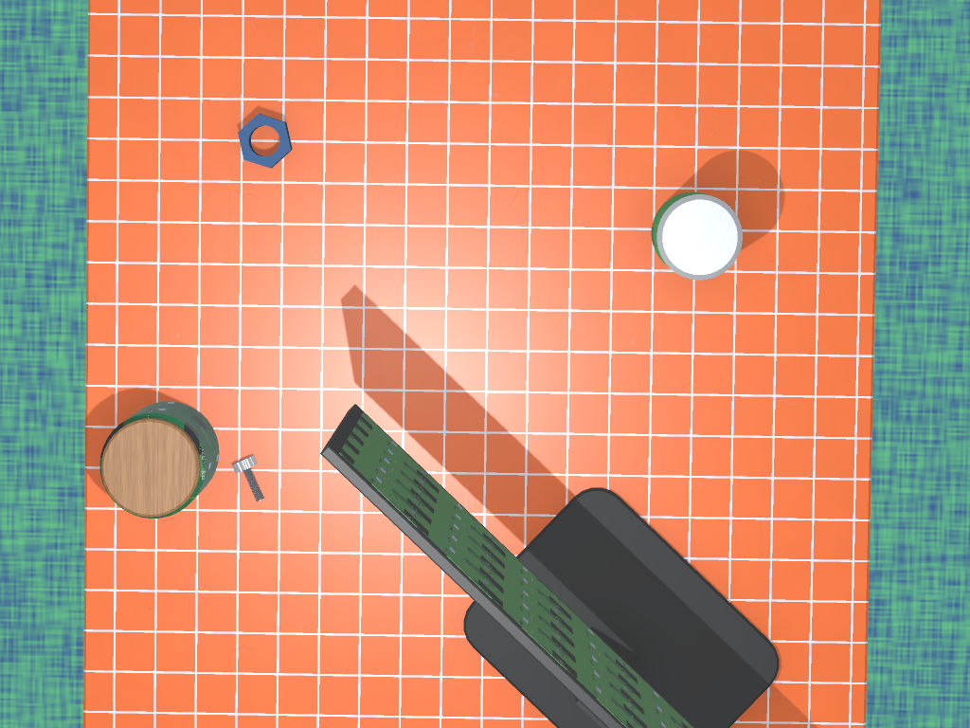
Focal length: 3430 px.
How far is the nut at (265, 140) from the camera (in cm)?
275.6
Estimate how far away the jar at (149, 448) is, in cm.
264.6
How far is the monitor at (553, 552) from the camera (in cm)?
277.0
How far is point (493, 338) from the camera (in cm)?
276.5
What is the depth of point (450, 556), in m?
2.292
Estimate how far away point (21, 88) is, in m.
3.657
